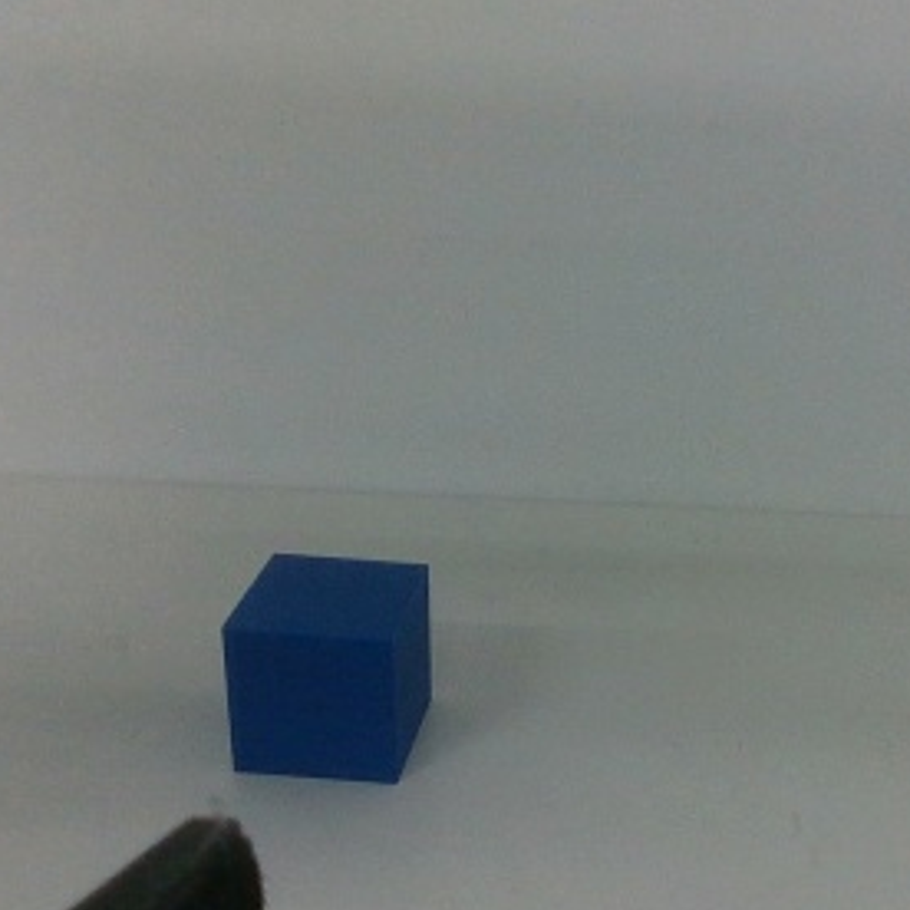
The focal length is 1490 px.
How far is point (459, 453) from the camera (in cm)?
64.3
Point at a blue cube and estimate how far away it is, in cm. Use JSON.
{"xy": [331, 614], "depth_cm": 44.2}
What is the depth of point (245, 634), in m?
0.432
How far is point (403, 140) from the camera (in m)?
0.586
